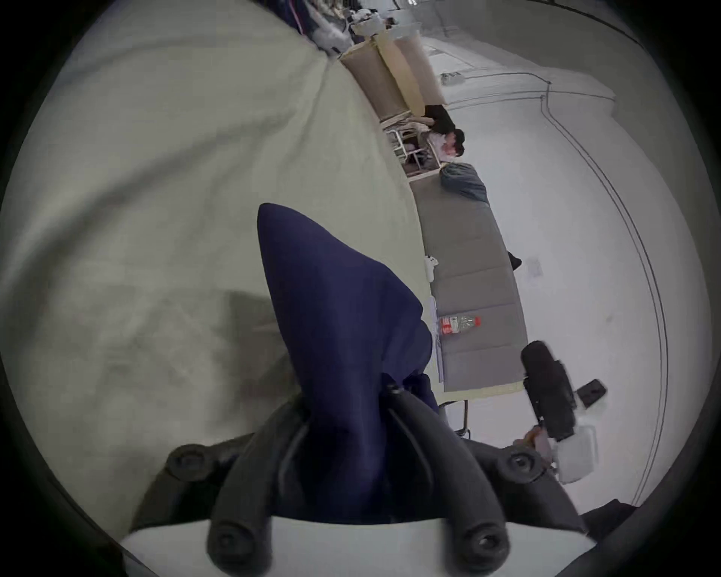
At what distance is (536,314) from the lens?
1.582 m

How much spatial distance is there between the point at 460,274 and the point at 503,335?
0.314 metres

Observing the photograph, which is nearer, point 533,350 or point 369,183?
point 533,350

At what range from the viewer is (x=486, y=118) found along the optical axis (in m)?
2.409

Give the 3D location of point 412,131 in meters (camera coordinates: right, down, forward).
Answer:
(0.707, -2.152, 2.349)

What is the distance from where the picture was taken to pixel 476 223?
2.866ft

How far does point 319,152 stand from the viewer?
0.770ft

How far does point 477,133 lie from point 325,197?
3.797 m

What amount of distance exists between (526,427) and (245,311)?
2.376 metres

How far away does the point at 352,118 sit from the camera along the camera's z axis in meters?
0.400

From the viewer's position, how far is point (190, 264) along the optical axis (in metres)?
0.091

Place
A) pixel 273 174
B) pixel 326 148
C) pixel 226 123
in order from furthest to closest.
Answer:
pixel 326 148 > pixel 273 174 > pixel 226 123

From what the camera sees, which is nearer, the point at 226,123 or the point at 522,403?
the point at 226,123

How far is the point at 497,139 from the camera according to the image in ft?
7.515

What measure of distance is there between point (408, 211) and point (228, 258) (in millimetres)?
766

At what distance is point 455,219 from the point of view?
928 millimetres

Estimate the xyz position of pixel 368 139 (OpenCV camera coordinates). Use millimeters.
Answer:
(20, -397, 479)
